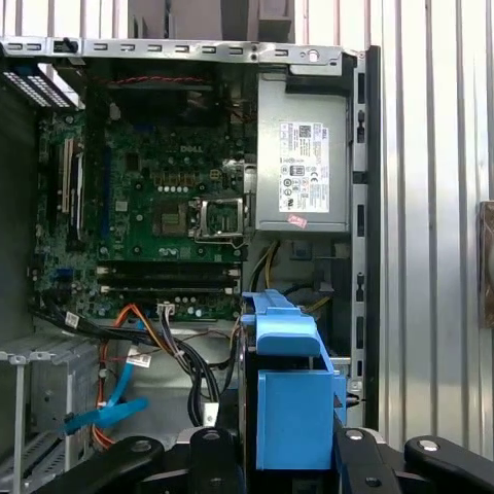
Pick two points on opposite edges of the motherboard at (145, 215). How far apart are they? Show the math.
True size ≈ 24.8 cm
Edges: (37, 208), (247, 222)
Size in pixels = √((247 - 37)² + (222 - 208)²) = 210 px
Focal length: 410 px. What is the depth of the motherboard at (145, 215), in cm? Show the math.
Distance from the camera = focal length · true size / size in pixels = 410 · 24.8 / 210 = 48.4 cm
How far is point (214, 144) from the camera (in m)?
0.486
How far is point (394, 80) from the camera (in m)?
0.517
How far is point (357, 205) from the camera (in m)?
0.338
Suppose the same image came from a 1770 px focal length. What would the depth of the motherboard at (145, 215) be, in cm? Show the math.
Distance from the camera = focal length · true size / size in pixels = 1770 · 24.8 / 210 = 209.0 cm
